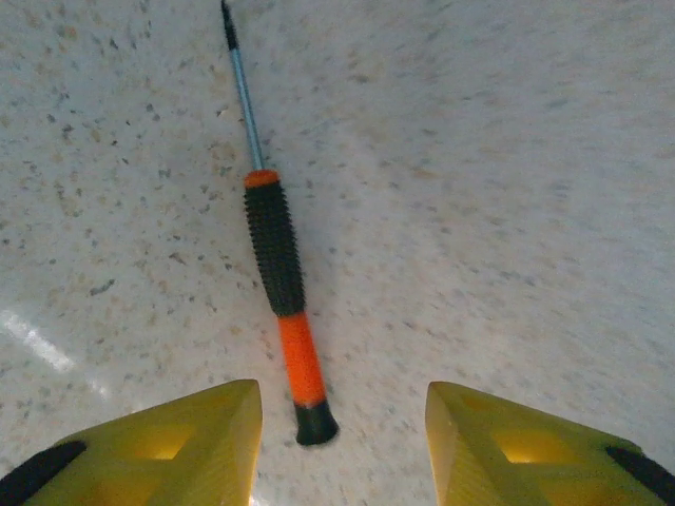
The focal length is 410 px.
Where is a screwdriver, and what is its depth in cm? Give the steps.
Position in the image: (270, 227)
Endpoints: (249, 227), (289, 218)
Size in the image = √((289 - 249)² + (227 - 218)²) = 41 px
True size ≈ 1.3 cm
Depth = focal length × true size / size in the image = 410 × 1.3 / 41 = 13.0 cm
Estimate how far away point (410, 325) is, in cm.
15.7
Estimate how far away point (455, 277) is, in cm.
15.8
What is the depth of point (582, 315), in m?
0.178
